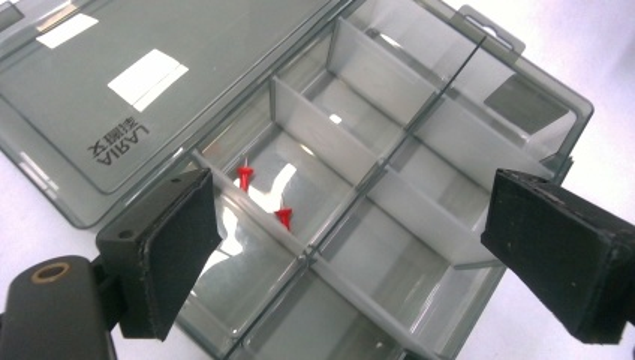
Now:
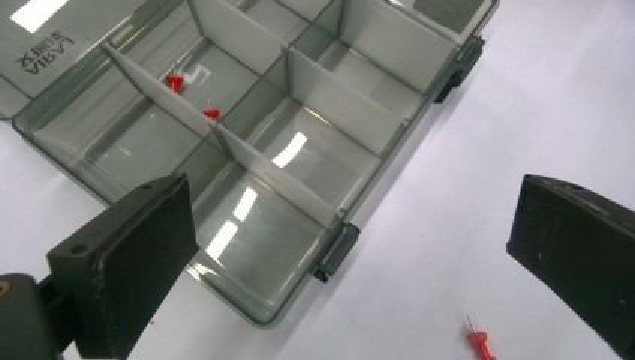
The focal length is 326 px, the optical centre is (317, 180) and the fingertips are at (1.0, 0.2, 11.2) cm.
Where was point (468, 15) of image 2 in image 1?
[544, 122]
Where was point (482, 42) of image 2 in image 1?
[571, 163]
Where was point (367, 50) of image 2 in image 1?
[437, 146]
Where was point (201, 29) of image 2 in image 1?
[274, 113]
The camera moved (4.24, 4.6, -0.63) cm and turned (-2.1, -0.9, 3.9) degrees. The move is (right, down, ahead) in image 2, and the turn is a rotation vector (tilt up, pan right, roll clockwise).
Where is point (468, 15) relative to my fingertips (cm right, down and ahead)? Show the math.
In image 1: (544, 122)
Lens distortion: small
Without the rotation = (544, 122) rotated by (2.1, 0.9, -3.9) degrees = (549, 93)
Disparity in x = 549 − 468 = 81 px
Pixels from centre = 549 − 317 = 232 px
Depth = (focal length × move right − pixels from centre × move ahead) ÷ disparity = (326 × 4.24 − 232 × (-0.63)) ÷ 81 = (1382.24 − (-146.16)) ÷ 81 = 1528.4 ÷ 81 = 18.9 cm
Right of the camera = (x − centre x) × depth ÷ focal length = (468 − 317) × 18.9 ÷ 326 = 8.8 cm
Down from the camera = (y − centre y) × depth ÷ focal length = (15 − 180) × 18.9 ÷ 326 = -9.6 cm
From the fingertips = (right, down, depth) − fingertips = (8.8, -9.6, 18.9) − (1.0, 0.2, 11.2) = (7.8, -9.8, 7.7) cm
If I closed now, would that point be between the fingertips? no
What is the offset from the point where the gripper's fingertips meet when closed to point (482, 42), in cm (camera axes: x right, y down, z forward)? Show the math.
In image 1: (571, 163)
Lens distortion: small
Without the rotation = (571, 163) rotated by (2.1, 0.9, -3.9) degrees = (578, 133)
Disparity in x = 578 − 482 = 96 px
Pixels from centre = 578 − 317 = 261 px
Depth = (focal length × move right − pixels from centre × move ahead) ÷ disparity = (326 × 4.24 − 261 × (-0.63)) ÷ 96 = (1382.24 − (-164.43)) ÷ 96 = 1546.67 ÷ 96 = 16.1 cm
Right of the camera = (x − centre x) × depth ÷ focal length = (482 − 317) × 16.1 ÷ 326 = 8.1 cm
Down from the camera = (y − centre y) × depth ÷ focal length = (42 − 180) × 16.1 ÷ 326 = -6.8 cm
From the fingertips = (right, down, depth) − fingertips = (8.1, -6.8, 16.1) − (1.0, 0.2, 11.2) = (7.1, -7.0, 4.9) cm
If I closed now, would that point be between the fingertips? no
